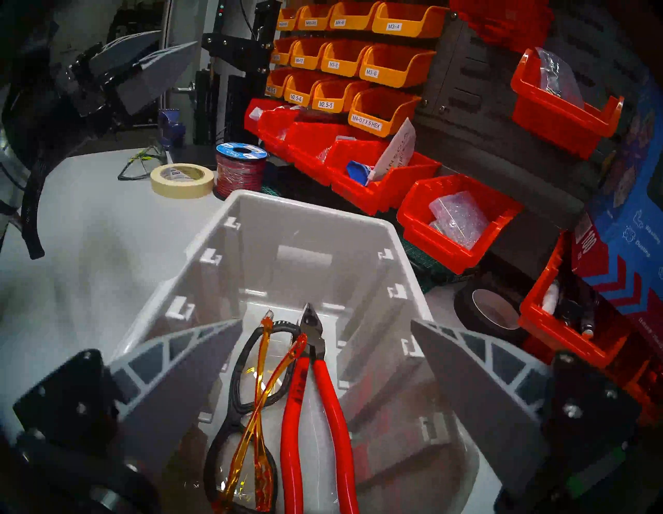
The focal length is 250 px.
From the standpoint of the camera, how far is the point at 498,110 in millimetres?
326

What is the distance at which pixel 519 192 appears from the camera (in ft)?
1.11

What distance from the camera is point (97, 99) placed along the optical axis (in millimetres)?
128

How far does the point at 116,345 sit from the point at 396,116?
0.46 meters

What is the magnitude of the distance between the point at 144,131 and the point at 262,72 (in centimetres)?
345.6

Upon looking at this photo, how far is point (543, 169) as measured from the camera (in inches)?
12.03

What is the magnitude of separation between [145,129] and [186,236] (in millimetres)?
3768

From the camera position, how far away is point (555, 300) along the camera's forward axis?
211 mm

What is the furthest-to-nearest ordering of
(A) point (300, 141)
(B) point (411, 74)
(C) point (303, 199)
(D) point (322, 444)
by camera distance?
(C) point (303, 199) → (A) point (300, 141) → (B) point (411, 74) → (D) point (322, 444)

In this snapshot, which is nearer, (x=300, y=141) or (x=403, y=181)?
(x=403, y=181)

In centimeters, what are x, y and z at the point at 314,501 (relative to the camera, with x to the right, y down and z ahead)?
(-0.8, 17.2, 14.7)

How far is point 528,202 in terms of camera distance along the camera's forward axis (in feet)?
1.09

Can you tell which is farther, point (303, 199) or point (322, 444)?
point (303, 199)

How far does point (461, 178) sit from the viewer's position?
13.75 inches

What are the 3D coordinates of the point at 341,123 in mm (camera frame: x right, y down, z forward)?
(29, -250, 467)

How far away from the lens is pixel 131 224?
33.9 centimetres

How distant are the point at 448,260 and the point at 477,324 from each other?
0.402ft
